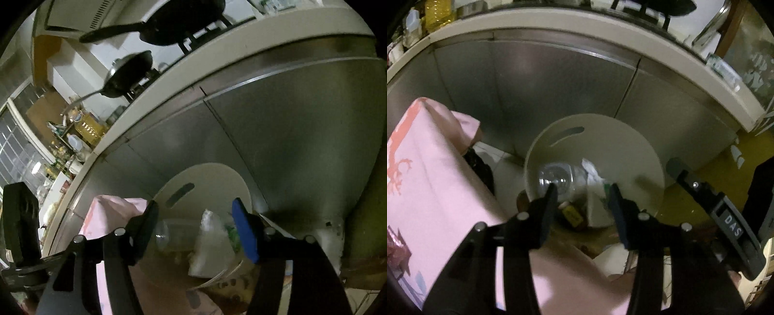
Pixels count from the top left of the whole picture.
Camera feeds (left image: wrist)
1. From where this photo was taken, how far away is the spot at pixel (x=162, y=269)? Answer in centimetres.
21.0 centimetres
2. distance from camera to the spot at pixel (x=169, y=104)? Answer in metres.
0.295 metres
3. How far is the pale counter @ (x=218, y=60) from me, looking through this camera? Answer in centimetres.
17.5 centimetres
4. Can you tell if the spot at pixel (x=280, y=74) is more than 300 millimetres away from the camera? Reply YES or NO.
NO
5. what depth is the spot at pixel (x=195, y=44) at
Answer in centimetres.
34.3 centimetres
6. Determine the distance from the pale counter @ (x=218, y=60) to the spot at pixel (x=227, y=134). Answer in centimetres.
15.4 centimetres
